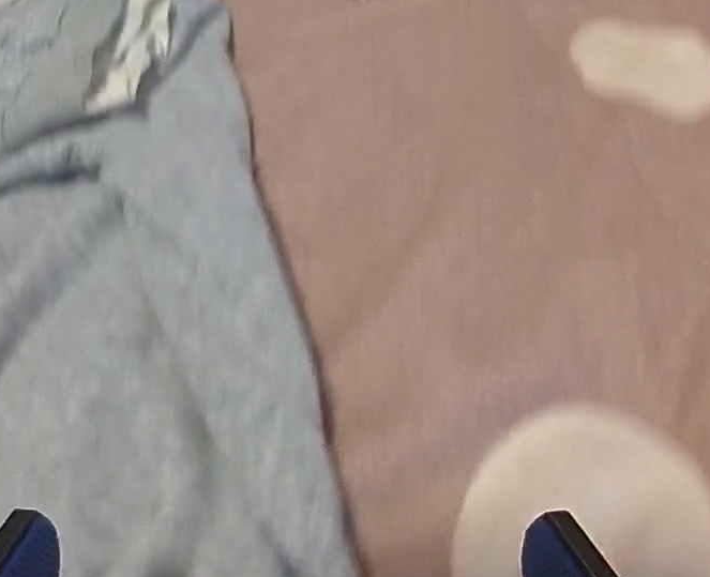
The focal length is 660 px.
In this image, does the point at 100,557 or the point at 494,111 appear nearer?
the point at 100,557

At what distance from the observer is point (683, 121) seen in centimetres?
21.8

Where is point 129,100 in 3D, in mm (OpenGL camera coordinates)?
(-88, 76, -246)

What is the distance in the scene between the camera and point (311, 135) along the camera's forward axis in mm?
239

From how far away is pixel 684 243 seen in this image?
0.613ft

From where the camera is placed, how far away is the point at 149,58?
262 mm

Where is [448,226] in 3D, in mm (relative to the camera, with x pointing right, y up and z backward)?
(29, 19, -203)

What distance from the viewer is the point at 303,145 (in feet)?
0.78

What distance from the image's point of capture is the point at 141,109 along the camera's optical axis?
0.25 metres

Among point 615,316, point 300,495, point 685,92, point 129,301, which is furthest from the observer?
point 685,92

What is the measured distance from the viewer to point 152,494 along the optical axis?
16.0 centimetres

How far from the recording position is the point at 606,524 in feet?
0.47

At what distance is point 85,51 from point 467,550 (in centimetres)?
24.3

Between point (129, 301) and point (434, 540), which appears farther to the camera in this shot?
point (129, 301)

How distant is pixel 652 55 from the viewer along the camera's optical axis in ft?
0.80

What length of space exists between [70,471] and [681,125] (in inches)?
9.17

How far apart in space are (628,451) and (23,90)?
0.864 feet

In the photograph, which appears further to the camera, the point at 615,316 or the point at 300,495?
the point at 615,316

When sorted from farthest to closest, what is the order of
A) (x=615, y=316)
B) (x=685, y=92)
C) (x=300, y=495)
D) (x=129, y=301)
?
(x=685, y=92), (x=129, y=301), (x=615, y=316), (x=300, y=495)

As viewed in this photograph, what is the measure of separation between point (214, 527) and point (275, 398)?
35 mm

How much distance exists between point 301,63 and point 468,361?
0.16m

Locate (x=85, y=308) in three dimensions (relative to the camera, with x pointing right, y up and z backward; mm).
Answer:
(-86, -6, -200)

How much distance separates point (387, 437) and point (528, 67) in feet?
0.53
